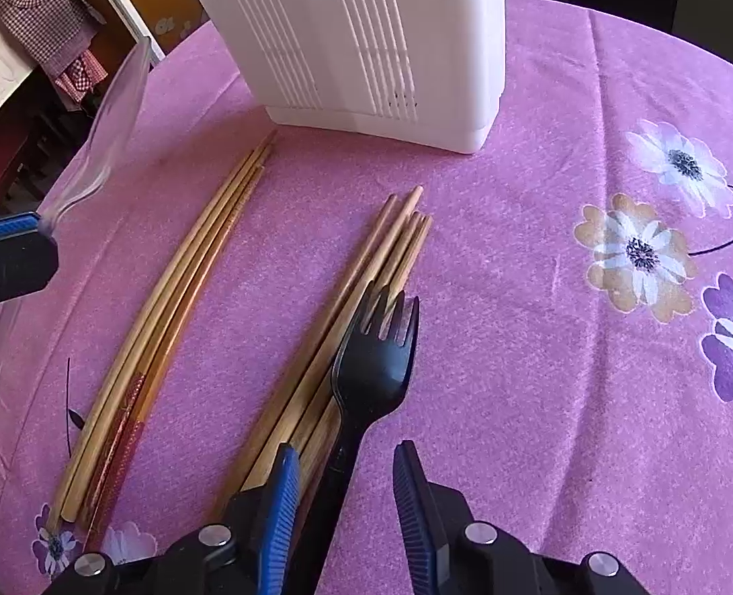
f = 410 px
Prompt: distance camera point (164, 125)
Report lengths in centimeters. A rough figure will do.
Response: Looks like 28 cm.

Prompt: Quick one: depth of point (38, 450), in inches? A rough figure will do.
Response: 7 in, roughly.

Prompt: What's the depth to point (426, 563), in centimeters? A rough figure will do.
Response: About 7 cm from the camera.

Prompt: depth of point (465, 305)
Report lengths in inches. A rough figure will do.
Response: Looks like 6 in.

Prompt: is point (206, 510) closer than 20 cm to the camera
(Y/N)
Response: Y.

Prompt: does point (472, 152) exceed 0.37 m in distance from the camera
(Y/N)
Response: N.

